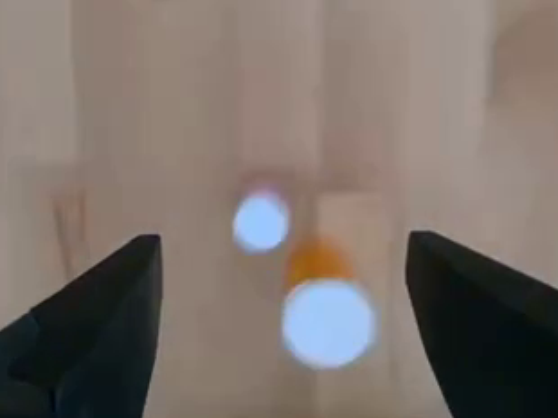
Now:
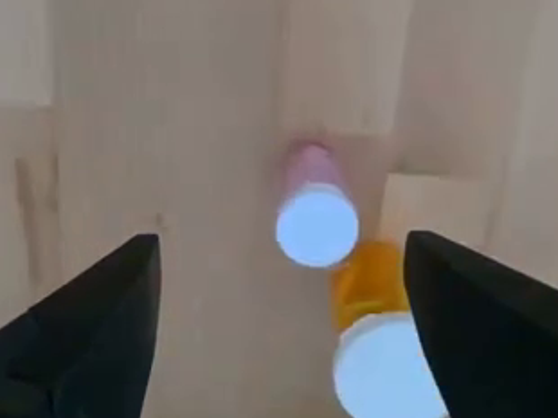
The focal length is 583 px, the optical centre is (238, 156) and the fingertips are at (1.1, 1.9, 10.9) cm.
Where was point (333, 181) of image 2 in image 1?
[279, 201]
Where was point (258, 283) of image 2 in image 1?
[232, 284]
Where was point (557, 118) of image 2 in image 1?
[429, 146]
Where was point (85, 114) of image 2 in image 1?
[102, 165]
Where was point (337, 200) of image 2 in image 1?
[283, 214]
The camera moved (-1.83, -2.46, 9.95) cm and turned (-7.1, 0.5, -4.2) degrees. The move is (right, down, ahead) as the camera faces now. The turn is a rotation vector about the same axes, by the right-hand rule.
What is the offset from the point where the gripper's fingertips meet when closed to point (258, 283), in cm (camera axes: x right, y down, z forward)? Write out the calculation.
In image 1: (232, 284)
Lens distortion: small
Without the rotation = (232, 284) rotated by (7.1, -0.5, 4.2) degrees = (221, 209)
Disparity in y = 209 − 283 = -74 px
Pixels from centre = 209 − 156 = 53 px
Depth = (focal length × move down − pixels from centre × move ahead) ÷ disparity = (583 × (-2.46) − 53 × 9.95) ÷ (-74) = (-1434.18 − 527.35) ÷ (-74) = -1961.53 ÷ (-74) = 26.5 cm
Right of the camera = (x − centre x) × depth ÷ focal length = (258 − 238) × 26.5 ÷ 583 = 0.9 cm
Down from the camera = (y − centre y) × depth ÷ focal length = (283 − 156) × 26.5 ÷ 583 = 5.8 cm
Offset = (right, down, depth) − fingertips = (0.9, 5.8, 26.5) − (1.1, 1.9, 10.9) = (-0.2, 3.9, 15.6) cm
Between the fingers? no
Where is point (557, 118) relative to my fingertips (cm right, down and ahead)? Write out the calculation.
In image 1: (429, 146)
Lens distortion: small
Without the rotation = (429, 146) rotated by (7.1, -0.5, 4.2) degrees = (428, 87)
Disparity in x = 428 − 557 = -129 px
Pixels from centre = 428 − 238 = 190 px
Depth = (focal length × move right − pixels from centre × move ahead) ÷ disparity = (583 × (-1.83) − 190 × 9.95) ÷ (-129) = (-1066.89 − 1890.5) ÷ (-129) = -2957.39 ÷ (-129) = 22.9 cm
Right of the camera ≈ 12.7 cm
Down from the camera ≈ -1.5 cm
Offset = (right, down, depth) − fingertips = (12.7, -1.5, 22.9) − (1.1, 1.9, 10.9) = (11.6, -3.4, 12.0) cm
Between the fingers? no
